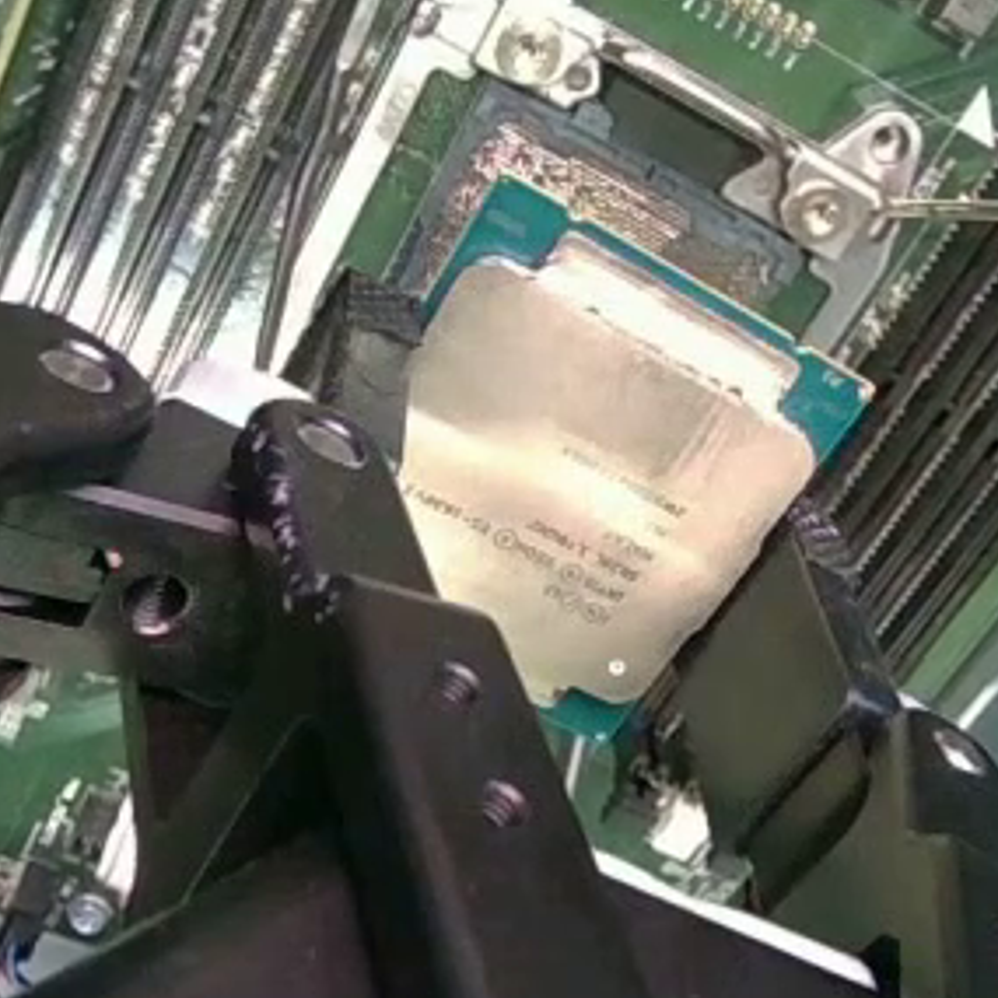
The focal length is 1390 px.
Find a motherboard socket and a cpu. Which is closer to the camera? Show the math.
Motherboard socket: at (639, 194), depth ≈ 19.5 cm
Cpu: at (611, 499), depth ≈ 14.7 cm
Compare the depths: 14.7 < 19.5
Closer to the camera: cpu
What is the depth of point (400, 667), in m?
0.087
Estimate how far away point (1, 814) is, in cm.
24.7
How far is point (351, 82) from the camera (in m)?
0.190
